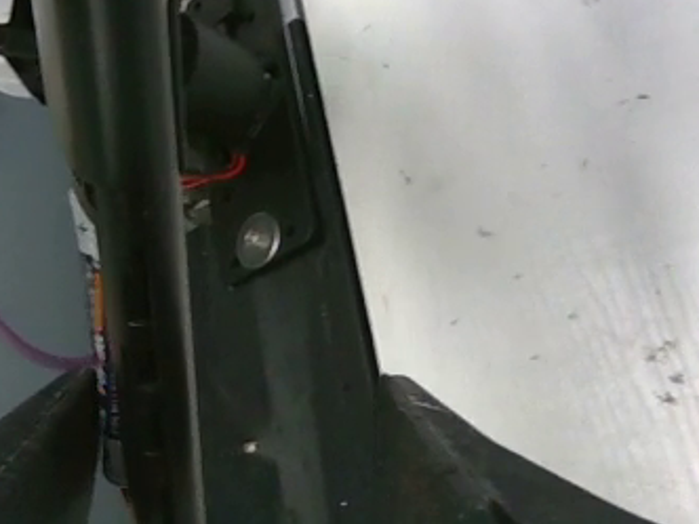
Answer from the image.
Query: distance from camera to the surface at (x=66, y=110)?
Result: ~9.5 cm
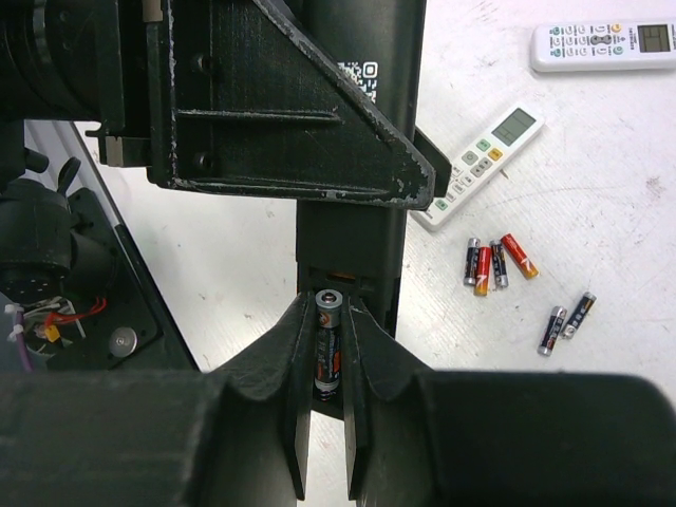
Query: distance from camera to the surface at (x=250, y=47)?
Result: ~12.7 cm
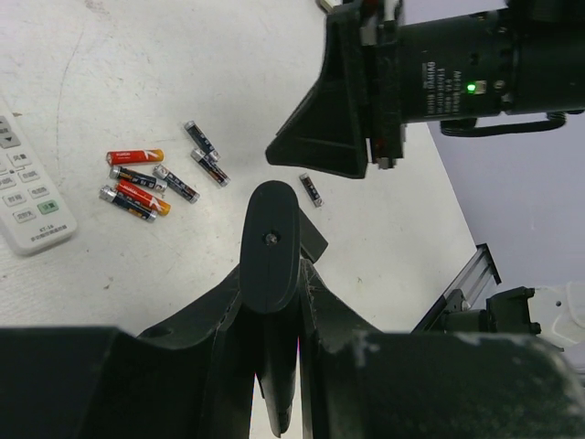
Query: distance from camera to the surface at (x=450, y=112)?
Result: ~20.7 cm
